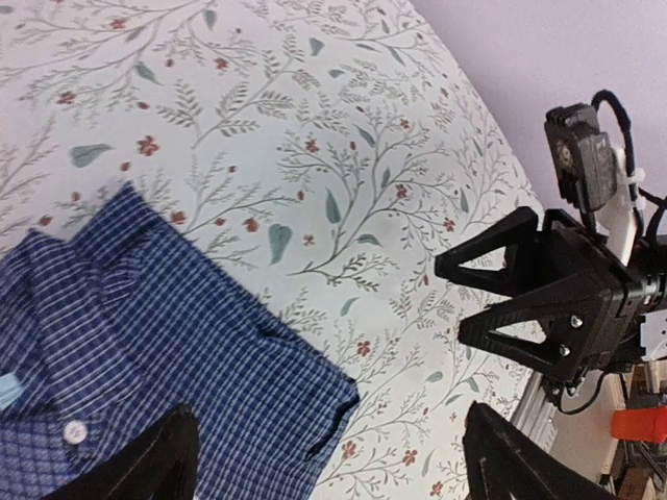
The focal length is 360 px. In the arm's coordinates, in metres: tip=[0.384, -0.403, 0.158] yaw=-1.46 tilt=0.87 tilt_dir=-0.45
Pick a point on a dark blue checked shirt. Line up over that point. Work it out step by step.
Dark blue checked shirt: at (123, 327)
Spot straight below the gripper: (217, 376)
Gap right in the picture ~ -0.059 m
Gap up in the picture ~ 0.027 m
Picture right, in the arm's axes = (cos(yaw), sin(yaw)) = (cos(-1.46), sin(-1.46)) = (0.111, -0.994)
Picture up, in the arm's axes = (-sin(yaw), cos(yaw)) = (0.994, 0.111)
Move = gap right * picture right + gap up * picture up = -0.059 * (0.111, -0.994) + 0.027 * (0.994, 0.111) = (0.020, 0.062) m
Target = tip + move = (0.384, -0.403) + (0.020, 0.062) = (0.404, -0.341) m
Distance to move = sqrt(0.020**2 + 0.062**2) = 0.065 m
Lined up before moving (within 0.02 m)? 0.065 >= 0.02, so no
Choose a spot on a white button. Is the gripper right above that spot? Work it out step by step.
White button: at (75, 432)
Spot straight below the gripper: (217, 376)
Gap right in the picture ~ -0.087 m
Gap up in the picture ~ -0.036 m
Picture right, in the arm's axes = (cos(yaw), sin(yaw)) = (cos(-1.46), sin(-1.46)) = (0.111, -0.994)
Picture up, in the arm's axes = (-sin(yaw), cos(yaw)) = (0.994, 0.111)
Move = gap right * picture right + gap up * picture up = -0.087 * (0.111, -0.994) + (-0.036) * (0.994, 0.111) = (-0.045, 0.082) m
Target = tip + move = (0.384, -0.403) + (-0.045, 0.082) = (0.339, -0.321) m
Distance to move = sqrt((-0.045)**2 + 0.082**2) = 0.094 m
Lined up (within 0.02 m)? 0.094 >= 0.02, so no
